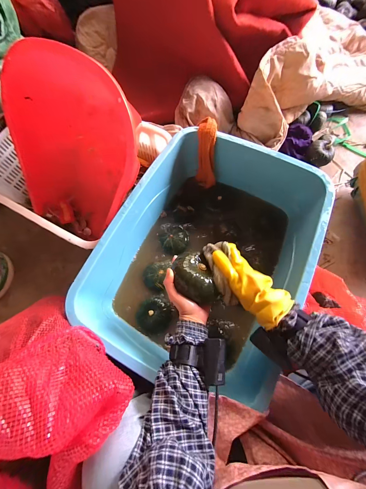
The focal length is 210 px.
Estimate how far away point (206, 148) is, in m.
0.616
